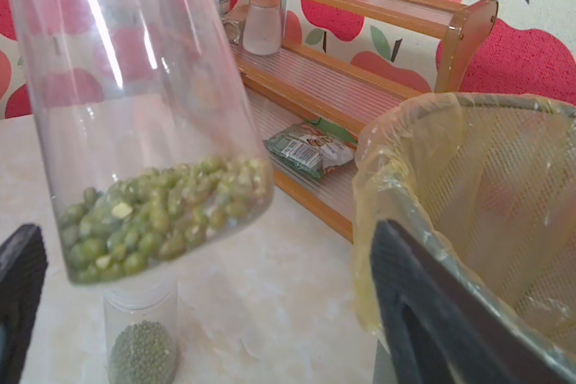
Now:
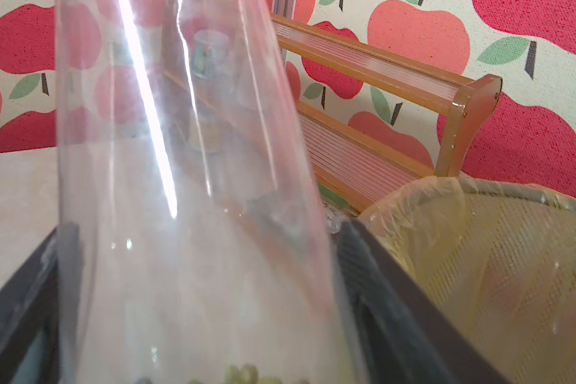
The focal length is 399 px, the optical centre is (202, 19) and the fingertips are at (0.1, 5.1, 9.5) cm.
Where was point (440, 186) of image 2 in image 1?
[438, 100]
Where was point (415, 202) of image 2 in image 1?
[414, 116]
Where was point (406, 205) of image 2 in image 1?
[406, 118]
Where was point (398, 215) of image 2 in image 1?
[398, 127]
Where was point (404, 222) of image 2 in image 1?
[404, 133]
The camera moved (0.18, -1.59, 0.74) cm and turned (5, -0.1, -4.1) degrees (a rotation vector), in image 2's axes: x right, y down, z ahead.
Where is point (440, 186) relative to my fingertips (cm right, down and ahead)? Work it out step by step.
Match in image 1: (438, 100)
Lens distortion: small, but non-square pixels can throw off triangulation
Estimated depth ~ 28.7 cm
Right of the camera ~ 17.1 cm
Down from the camera ~ 11.2 cm
From the fingertips = (right, down, depth) - fingertips = (17.1, 11.2, 28.7) - (0.1, 5.1, 9.5) = (17.0, 6.1, 19.2) cm
Between the fingers? no
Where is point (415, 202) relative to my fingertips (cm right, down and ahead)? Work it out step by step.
Match in image 1: (414, 116)
Lens distortion: small, but non-square pixels can throw off triangulation
Estimated depth ~ 27.2 cm
Right of the camera ~ 14.5 cm
Down from the camera ~ 11.7 cm
From the fingertips = (right, down, depth) - fingertips = (14.5, 11.7, 27.2) - (0.1, 5.1, 9.5) = (14.4, 6.6, 17.7) cm
Between the fingers? no
